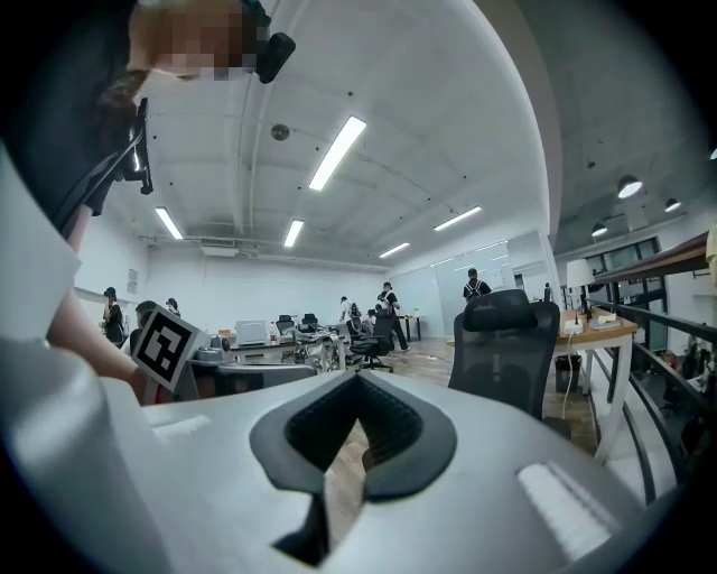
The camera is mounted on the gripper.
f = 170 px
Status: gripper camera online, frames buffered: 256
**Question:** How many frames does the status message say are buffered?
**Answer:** 256 frames.

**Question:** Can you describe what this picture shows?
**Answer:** A wide-angle view past a gripper's black fingertips shows a bright white office or workshop with desks, chairs, several people in the background and someone leaning in close on the left.

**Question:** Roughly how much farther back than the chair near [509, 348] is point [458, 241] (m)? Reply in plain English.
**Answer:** Point [458, 241] is 3.79 m farther back.

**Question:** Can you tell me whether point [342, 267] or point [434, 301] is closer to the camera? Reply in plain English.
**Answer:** Going with point [434, 301].

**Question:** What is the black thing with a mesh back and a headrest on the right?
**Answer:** An office chair.

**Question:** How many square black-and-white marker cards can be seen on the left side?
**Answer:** There is one square black-and-white marker card.

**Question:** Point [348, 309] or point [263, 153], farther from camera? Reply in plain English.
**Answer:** Point [348, 309], it's more distant.

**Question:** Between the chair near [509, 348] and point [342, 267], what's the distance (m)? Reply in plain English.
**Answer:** About 5.23 m, straight-line.

